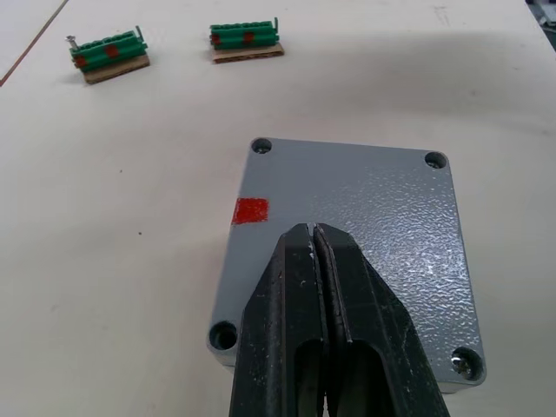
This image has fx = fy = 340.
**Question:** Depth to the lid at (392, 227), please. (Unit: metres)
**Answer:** Around 0.105 metres.

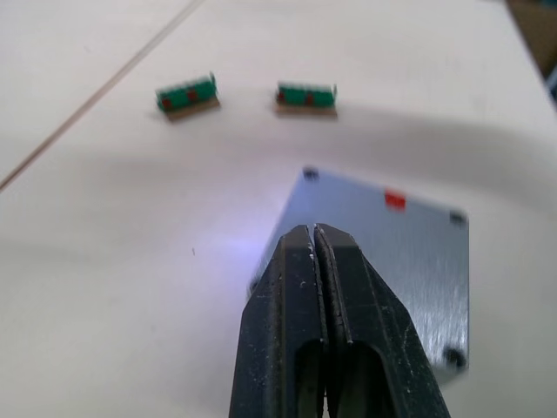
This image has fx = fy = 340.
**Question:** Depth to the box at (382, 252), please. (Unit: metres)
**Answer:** Around 0.129 metres.

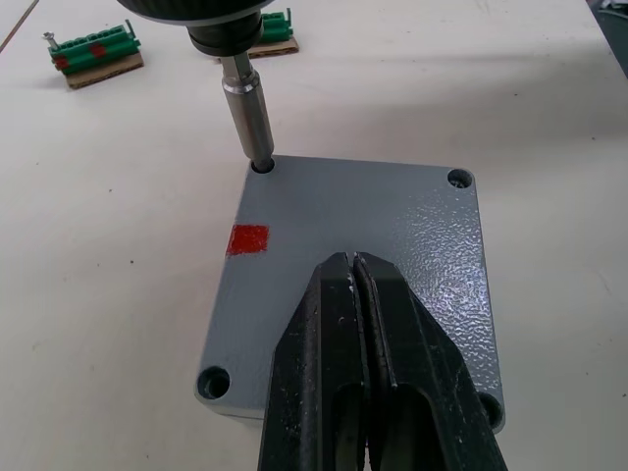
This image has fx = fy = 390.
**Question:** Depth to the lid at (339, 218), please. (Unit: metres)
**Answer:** Around 0.112 metres.

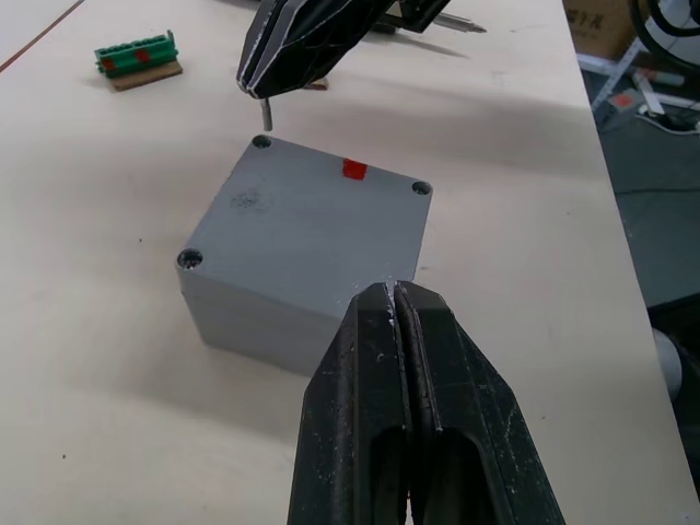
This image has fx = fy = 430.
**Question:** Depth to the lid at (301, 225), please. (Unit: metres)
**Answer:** Around 0.150 metres.

